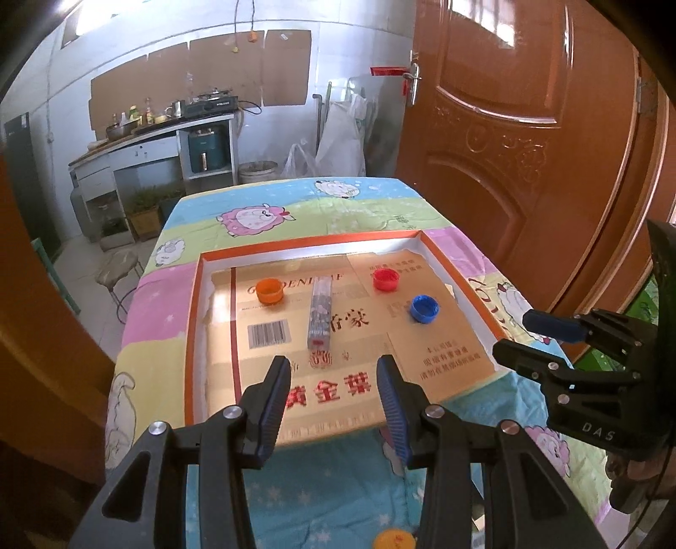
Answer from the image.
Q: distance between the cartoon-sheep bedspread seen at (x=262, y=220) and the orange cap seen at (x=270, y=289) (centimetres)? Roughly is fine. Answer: 18 cm
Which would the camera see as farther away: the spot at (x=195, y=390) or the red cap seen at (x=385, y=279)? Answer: The red cap seen at (x=385, y=279)
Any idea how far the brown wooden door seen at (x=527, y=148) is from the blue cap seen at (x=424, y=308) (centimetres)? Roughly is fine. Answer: 54 cm
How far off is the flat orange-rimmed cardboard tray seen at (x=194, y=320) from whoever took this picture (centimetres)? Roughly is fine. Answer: 23 cm
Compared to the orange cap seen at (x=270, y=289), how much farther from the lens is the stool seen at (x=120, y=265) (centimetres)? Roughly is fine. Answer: 58 cm
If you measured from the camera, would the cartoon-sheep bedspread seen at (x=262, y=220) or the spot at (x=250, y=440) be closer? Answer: The spot at (x=250, y=440)
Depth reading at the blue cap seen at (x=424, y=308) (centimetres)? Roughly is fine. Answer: 27 cm
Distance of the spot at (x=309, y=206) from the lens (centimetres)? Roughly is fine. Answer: 45 cm
